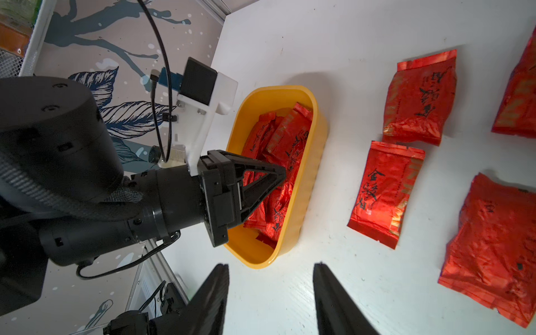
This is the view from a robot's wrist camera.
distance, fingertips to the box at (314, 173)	198 mm.
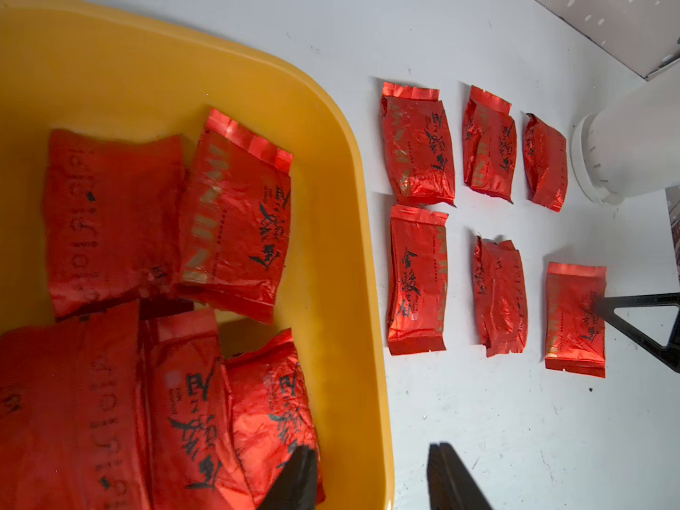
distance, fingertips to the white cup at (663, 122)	422 mm.
